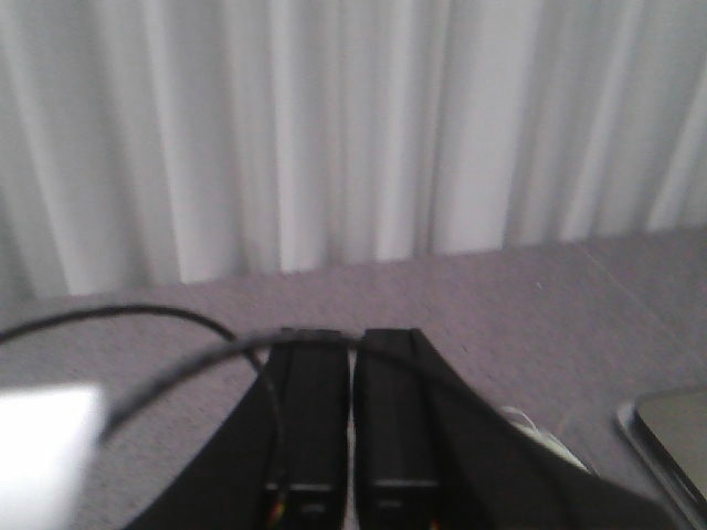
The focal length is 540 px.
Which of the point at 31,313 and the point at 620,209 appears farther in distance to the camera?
the point at 620,209

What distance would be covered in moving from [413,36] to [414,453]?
1.857 ft

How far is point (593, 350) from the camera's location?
573 mm

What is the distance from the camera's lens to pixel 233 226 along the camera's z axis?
0.697m

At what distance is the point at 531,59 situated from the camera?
61.7 centimetres

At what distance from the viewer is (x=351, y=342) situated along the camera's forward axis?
10.4 centimetres

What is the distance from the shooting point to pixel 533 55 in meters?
0.614

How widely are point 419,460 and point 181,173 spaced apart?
58.9 centimetres

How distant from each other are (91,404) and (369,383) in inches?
20.26

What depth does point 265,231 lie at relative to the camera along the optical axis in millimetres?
710

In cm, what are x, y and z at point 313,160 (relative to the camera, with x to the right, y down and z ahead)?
(-5.0, -9.6, 65.1)

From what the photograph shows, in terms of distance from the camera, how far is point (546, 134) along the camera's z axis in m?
0.706

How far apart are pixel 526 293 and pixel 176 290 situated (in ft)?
1.419

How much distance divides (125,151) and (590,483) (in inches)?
25.67

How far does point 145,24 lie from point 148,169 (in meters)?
0.167

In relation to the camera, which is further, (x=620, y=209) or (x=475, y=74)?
(x=620, y=209)

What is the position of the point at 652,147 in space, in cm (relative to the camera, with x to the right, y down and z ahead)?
(40.7, -12.7, 74.6)

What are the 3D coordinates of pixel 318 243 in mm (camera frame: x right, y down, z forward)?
(-47, 4, 714)

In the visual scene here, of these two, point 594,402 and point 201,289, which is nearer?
point 594,402

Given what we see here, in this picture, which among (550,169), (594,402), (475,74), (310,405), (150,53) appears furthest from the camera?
(550,169)

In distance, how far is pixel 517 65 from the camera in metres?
0.623

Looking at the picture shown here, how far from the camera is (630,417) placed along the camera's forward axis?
0.471 metres

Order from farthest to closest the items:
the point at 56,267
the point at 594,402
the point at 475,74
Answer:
the point at 56,267, the point at 475,74, the point at 594,402
